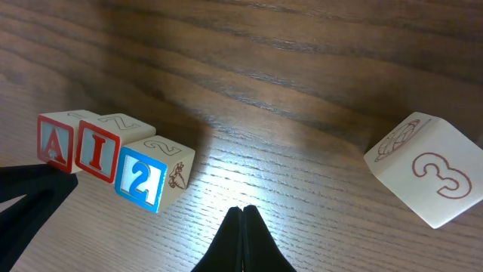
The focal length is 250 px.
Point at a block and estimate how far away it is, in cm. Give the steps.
Pixel: (425, 161)
Edge pixels: (402, 200), (462, 134)
Span in pixels = sqrt((462 - 402)**2 + (200 - 134)**2) = 89 px
Real span ~ 3.0 cm
Distance = focal length * real span / span in pixels = 250 * 3.0 / 89 = 8.4 cm
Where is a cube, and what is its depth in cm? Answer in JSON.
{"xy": [155, 159], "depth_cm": 12.3}
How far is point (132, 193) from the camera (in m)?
0.130
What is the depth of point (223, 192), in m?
0.148
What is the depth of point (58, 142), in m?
0.141
